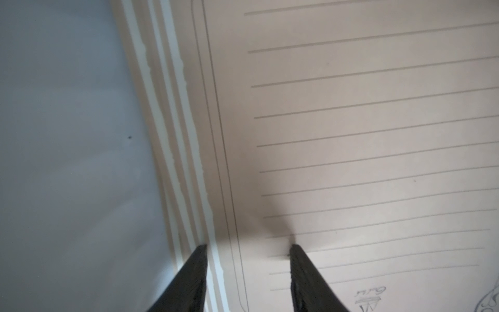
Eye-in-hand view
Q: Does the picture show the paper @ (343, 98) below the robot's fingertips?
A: no
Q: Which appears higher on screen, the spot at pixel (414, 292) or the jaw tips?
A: the jaw tips
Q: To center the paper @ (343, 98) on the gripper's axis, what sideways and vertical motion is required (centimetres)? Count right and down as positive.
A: [4.0, -7.5]
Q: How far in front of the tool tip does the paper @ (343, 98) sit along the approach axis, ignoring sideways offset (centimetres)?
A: 1.4
